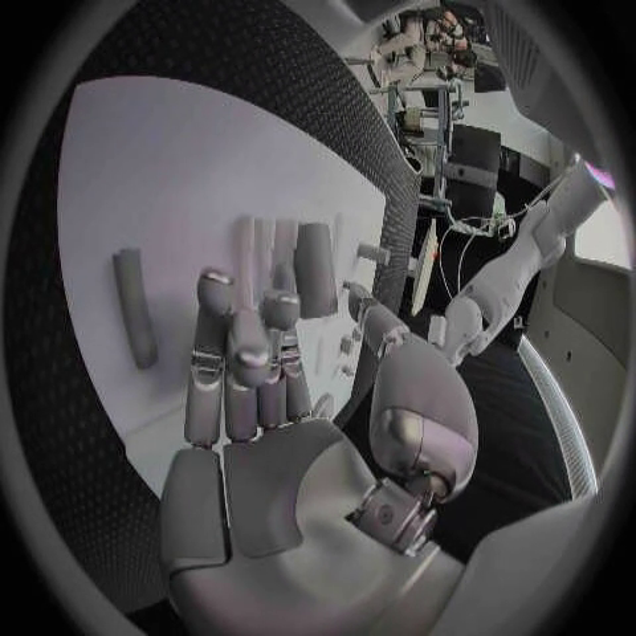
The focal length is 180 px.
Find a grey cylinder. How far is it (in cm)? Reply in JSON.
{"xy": [312, 257], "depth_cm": 12.7}
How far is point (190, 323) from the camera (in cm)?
10.1
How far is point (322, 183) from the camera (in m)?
0.155
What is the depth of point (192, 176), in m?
0.075
